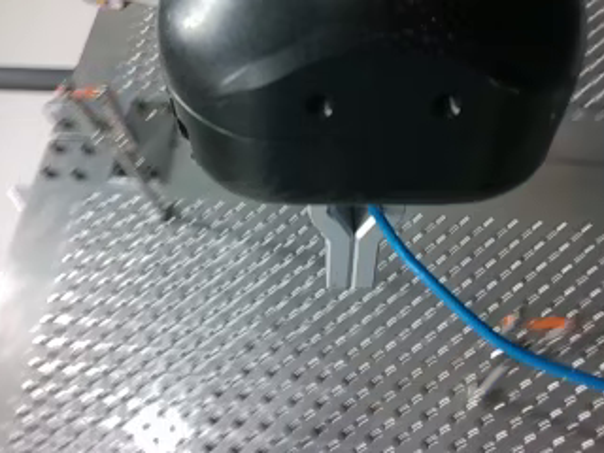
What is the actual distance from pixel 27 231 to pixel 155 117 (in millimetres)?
162

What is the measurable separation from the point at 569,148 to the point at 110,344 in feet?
1.444

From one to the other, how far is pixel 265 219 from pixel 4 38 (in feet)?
1.442

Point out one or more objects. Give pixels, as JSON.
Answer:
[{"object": "thin blue cable", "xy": [467, 319]}]

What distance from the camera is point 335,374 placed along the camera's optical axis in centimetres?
44.3

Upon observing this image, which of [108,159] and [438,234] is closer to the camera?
[438,234]

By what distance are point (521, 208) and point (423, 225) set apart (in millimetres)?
87

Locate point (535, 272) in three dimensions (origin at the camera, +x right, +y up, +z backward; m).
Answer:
(0.191, -0.038, -0.471)

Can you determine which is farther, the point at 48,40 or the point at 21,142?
the point at 48,40

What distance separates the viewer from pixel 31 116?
2.125 ft

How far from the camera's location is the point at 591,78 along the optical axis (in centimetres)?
56.8

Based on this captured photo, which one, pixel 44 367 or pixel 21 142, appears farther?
pixel 21 142

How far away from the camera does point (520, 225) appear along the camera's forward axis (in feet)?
1.620

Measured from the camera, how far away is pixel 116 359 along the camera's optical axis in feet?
1.522

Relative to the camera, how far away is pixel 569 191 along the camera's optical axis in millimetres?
507

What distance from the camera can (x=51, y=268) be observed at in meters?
0.509

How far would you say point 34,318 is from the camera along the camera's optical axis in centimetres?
48.7

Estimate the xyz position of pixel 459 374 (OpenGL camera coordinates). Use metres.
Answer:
(0.120, -0.113, -0.436)
